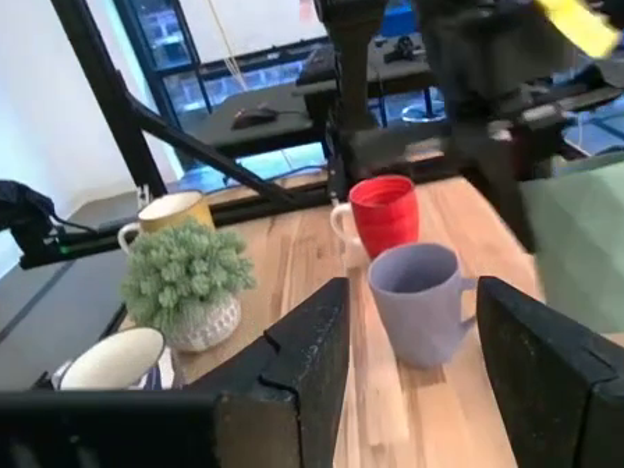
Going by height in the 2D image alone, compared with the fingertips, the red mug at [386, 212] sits higher.
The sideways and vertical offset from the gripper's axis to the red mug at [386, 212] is 0.003 metres right and 0.131 metres down.
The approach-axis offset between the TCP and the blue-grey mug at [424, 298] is 0.249 metres.
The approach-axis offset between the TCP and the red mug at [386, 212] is 0.422 metres.
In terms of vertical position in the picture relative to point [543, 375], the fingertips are further up.
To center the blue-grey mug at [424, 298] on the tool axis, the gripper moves 0.032 metres right and 0.149 metres down.
